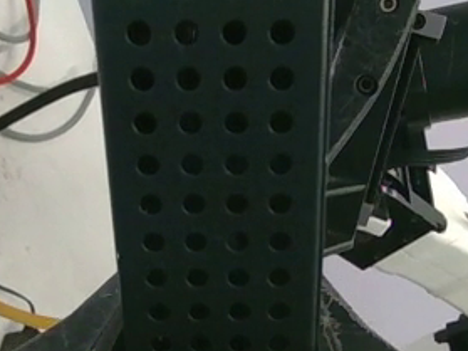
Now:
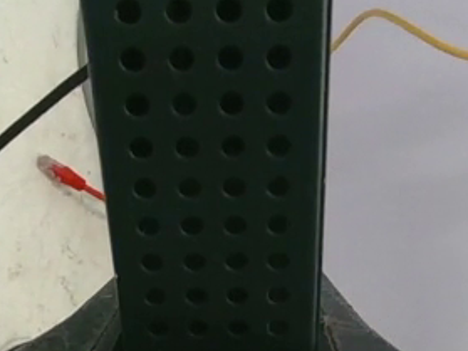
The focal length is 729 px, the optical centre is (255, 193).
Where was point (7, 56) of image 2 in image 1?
out of view
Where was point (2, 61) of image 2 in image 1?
out of view
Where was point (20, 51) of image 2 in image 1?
out of view
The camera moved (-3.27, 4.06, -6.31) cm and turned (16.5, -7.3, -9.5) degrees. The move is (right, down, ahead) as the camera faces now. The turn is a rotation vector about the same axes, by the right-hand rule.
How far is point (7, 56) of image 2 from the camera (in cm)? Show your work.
Same point in image 1: out of view, so can't triangulate
Estimated depth ≈ 59.1 cm
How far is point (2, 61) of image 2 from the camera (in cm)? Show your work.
Same point in image 1: out of view, so can't triangulate
Estimated depth ≈ 58.3 cm
